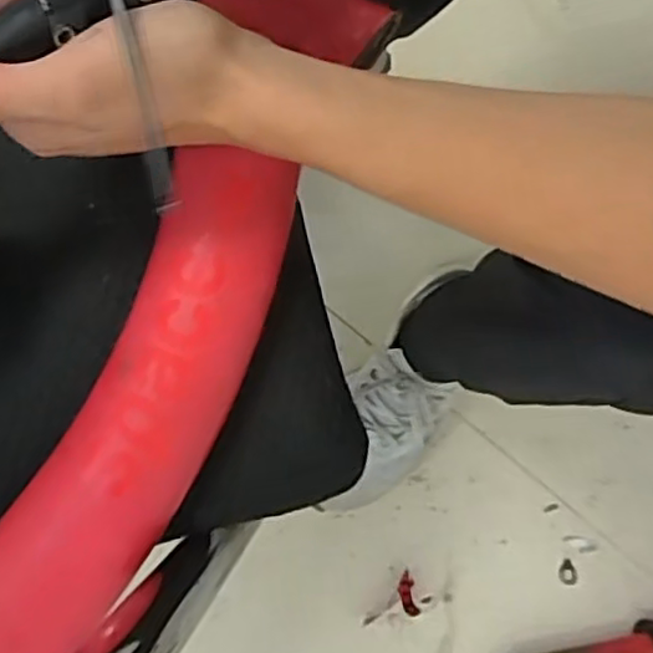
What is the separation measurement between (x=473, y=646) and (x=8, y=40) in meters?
0.76

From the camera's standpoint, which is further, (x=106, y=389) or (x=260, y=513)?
(x=260, y=513)

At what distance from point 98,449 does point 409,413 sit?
0.45m

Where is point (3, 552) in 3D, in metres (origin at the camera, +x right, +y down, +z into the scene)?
(-0.143, 0.097, 0.342)

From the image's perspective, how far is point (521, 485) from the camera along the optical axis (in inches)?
33.47

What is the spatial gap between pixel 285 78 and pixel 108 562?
0.22m

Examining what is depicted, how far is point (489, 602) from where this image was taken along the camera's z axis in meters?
0.84

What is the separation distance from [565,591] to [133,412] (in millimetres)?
643

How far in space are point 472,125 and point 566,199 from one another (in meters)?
0.04

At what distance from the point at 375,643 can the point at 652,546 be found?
29.2 centimetres

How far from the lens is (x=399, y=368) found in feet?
2.38

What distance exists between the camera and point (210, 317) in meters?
0.33

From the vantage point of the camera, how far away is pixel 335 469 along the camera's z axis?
38.6cm

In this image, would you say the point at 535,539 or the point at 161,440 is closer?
the point at 161,440

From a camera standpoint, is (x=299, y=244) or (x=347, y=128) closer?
(x=347, y=128)

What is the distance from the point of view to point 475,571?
2.758 ft

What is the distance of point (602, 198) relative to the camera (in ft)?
0.82

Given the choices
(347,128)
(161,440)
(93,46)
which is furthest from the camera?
(161,440)

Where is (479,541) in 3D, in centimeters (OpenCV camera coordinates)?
(14.7, 20.6, 84.2)

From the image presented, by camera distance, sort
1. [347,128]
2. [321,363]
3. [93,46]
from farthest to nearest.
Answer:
[321,363] → [347,128] → [93,46]

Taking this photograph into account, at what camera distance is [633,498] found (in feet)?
2.81

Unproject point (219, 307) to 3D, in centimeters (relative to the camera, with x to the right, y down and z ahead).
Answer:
(-4.8, -0.9, 33.3)

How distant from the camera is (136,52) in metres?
0.22
